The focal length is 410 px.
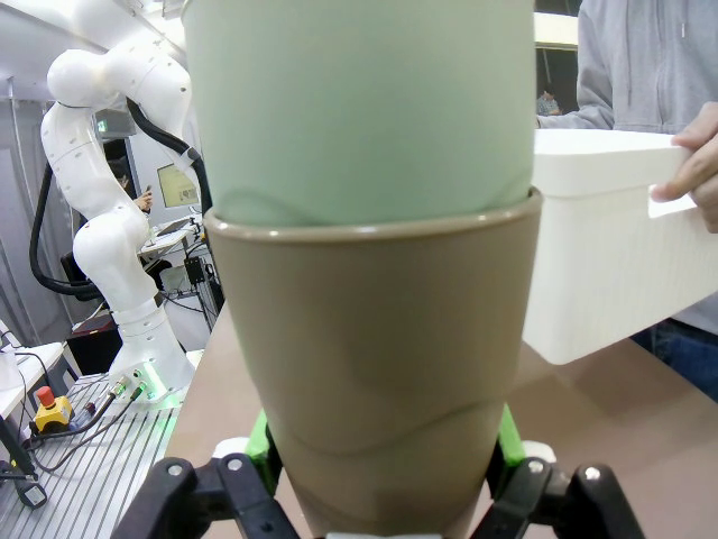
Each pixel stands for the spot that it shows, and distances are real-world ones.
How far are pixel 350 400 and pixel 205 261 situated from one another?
8.412 feet

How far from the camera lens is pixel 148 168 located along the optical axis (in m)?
5.039

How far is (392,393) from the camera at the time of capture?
7.4 centimetres

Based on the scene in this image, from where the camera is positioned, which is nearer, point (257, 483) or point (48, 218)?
point (257, 483)

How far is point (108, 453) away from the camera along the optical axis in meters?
0.617

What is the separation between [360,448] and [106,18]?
3.299m

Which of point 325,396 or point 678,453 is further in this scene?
point 678,453

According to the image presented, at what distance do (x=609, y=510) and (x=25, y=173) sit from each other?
16.157 ft

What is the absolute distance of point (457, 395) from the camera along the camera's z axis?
78 mm

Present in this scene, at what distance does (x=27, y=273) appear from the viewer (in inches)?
123.64

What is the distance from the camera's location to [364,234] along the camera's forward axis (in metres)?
0.060

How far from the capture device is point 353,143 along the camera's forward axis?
57 millimetres

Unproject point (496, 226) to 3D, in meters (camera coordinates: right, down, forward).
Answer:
(0.023, -0.009, 0.064)

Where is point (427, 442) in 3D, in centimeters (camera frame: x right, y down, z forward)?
(1.5, 3.5, 8.2)

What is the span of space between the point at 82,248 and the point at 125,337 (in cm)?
22.4

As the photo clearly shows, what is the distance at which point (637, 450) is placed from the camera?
289 mm

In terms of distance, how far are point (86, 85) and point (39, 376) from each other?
0.683m

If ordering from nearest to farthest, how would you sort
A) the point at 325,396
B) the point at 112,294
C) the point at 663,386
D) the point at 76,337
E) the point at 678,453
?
the point at 325,396 → the point at 678,453 → the point at 663,386 → the point at 112,294 → the point at 76,337

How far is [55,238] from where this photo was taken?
139.79 inches

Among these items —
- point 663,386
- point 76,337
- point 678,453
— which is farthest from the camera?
point 76,337

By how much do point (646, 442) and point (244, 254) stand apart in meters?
0.402

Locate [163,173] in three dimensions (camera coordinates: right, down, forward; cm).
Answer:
(-166.3, -90.3, 304.7)

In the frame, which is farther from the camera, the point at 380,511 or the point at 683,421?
the point at 683,421
